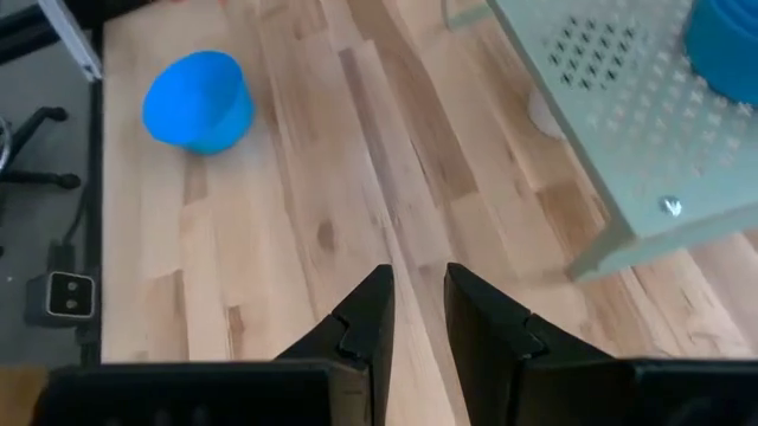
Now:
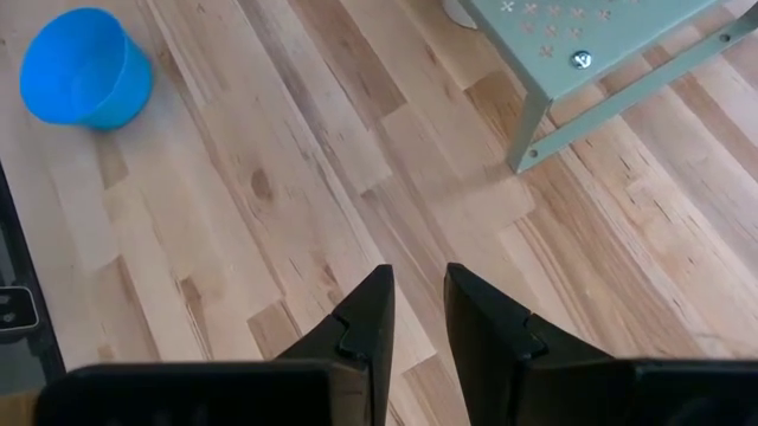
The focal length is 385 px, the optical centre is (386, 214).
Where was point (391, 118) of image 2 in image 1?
[460, 203]
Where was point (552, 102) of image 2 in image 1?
[637, 237]
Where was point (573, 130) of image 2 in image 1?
[638, 255]
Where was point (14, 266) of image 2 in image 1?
[85, 258]
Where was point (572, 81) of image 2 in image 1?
[660, 223]
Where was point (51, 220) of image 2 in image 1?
[129, 222]
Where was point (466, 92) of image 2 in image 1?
[537, 195]
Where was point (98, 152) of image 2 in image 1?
[187, 171]
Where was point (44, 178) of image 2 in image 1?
[134, 183]
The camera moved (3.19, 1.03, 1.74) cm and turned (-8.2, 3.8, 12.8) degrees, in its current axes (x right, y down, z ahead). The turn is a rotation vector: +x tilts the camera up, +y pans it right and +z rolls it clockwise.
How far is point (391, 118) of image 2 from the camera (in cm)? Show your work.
Match in image 1: (460, 203)
Lens distortion: small
Corrected for the turn = (460, 203) rotated by (8.2, -3.8, -12.8) degrees = (425, 135)
Shift in x = 425 - 391 = 34 px
Pixels from centre = 425 - 386 = 39 px
Depth = (focal length * move right - pixels from centre * move ahead) / shift = (385 * 3.19 - 39 * 1.74) / 34 = (1228.15 - 67.86) / 34 = 1160.29 / 34 = 34.1 cm
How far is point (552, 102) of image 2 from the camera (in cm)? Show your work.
Match in image 1: (637, 237)
Lens distortion: small
Corrected for the turn = (637, 237) rotated by (8.2, -3.8, -12.8) degrees = (598, 130)
Shift in x = 598 - 552 = 46 px
Pixels from centre = 598 - 386 = 212 px
Depth = (focal length * move right - pixels from centre * move ahead) / shift = (385 * 3.19 - 212 * 1.74) / 46 = (1228.15 - 368.88) / 46 = 859.27 / 46 = 18.7 cm
